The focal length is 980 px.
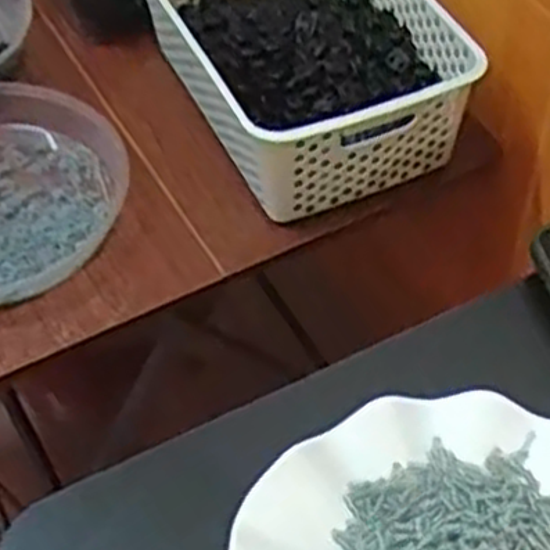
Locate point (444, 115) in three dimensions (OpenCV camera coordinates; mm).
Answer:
(139, -131, 803)

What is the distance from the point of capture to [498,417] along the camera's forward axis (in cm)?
43.2

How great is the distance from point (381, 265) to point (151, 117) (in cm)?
25.7

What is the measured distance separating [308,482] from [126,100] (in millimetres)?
538

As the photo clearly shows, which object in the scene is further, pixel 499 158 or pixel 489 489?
pixel 499 158

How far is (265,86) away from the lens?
842 millimetres

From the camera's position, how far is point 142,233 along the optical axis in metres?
0.81

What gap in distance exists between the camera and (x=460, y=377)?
45.0cm

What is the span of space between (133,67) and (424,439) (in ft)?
2.08

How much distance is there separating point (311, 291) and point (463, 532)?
56.2cm

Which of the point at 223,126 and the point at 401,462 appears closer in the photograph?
the point at 401,462

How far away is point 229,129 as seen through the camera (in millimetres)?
837

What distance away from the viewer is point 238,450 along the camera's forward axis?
1.454 feet

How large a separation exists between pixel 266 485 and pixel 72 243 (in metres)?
0.46

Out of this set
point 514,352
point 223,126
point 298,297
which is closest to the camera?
point 514,352

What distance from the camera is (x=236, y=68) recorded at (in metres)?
0.84

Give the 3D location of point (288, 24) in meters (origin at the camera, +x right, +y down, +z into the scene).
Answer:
(0.013, -0.220, 0.874)

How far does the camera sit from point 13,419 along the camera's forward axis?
1.26m

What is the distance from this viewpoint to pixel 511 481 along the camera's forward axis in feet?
1.37

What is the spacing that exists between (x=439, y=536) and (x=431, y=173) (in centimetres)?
52.0

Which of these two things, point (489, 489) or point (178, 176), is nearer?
point (489, 489)

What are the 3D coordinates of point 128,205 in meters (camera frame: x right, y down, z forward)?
(-0.118, -0.056, 0.819)

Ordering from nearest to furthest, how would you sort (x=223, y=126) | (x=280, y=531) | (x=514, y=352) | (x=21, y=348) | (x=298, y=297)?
1. (x=280, y=531)
2. (x=514, y=352)
3. (x=21, y=348)
4. (x=223, y=126)
5. (x=298, y=297)
